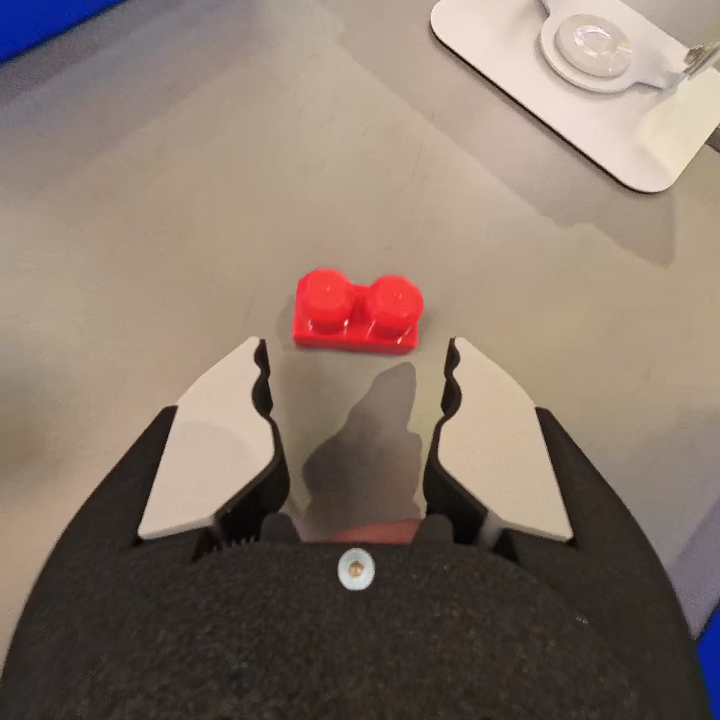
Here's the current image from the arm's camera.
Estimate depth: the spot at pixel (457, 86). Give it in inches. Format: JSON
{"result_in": 8.9}
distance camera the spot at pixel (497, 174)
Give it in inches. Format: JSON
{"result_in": 8.3}
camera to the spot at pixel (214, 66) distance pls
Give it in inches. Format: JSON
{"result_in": 8.1}
